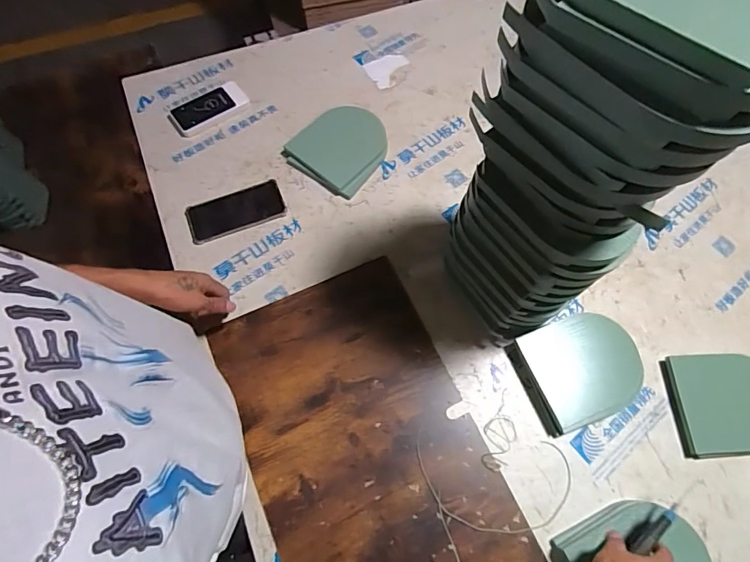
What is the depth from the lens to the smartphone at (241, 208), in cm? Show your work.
Opposite edges: (189, 228), (282, 197)
Physical size across the view ≈ 17.9 cm
Size in pixels = √((282 - 189)² + (228 - 197)²) = 98 px
Focal length ≈ 420 px
Depth = focal length · physical size / size in pixels = 420 · 17.9 / 98 = 76.7 cm
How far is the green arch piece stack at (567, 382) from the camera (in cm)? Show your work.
Opposite edges: (528, 396), (635, 342)
Physical size across the view ≈ 19.0 cm
Size in pixels = √((635 - 528)² + (396 - 342)²) = 120 px
Depth = focal length · physical size / size in pixels = 420 · 19.0 / 120 = 66.5 cm
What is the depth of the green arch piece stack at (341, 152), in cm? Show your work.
Opposite edges: (370, 112), (312, 179)
Physical size across the view ≈ 17.3 cm
Size in pixels = √((370 - 312)² + (179 - 112)²) = 89 px
Depth = focal length · physical size / size in pixels = 420 · 17.3 / 89 = 81.6 cm
